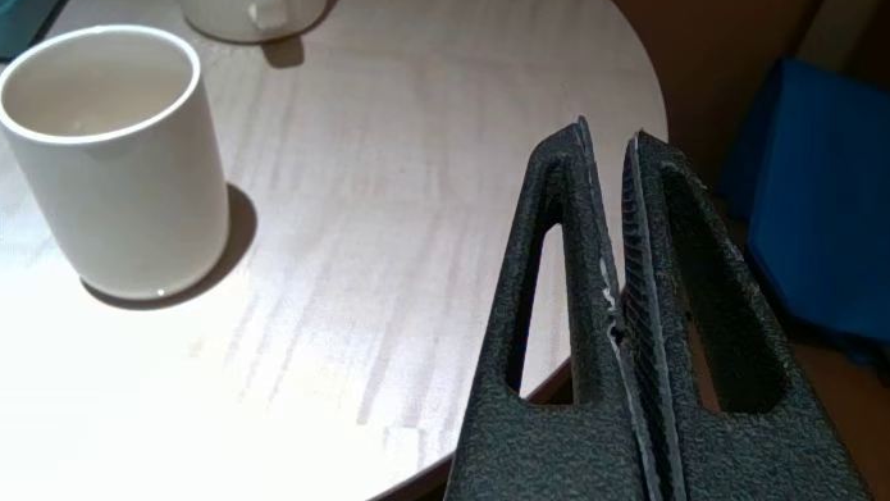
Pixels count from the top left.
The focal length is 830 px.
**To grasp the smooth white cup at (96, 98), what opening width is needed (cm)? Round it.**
Roughly 7 centimetres

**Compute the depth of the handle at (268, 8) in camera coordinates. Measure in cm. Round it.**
Roughly 47 centimetres

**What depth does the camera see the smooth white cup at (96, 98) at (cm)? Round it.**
Roughly 35 centimetres

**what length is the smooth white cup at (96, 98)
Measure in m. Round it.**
Roughly 0.12 metres

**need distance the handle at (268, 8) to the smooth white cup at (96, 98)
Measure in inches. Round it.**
Roughly 6 inches

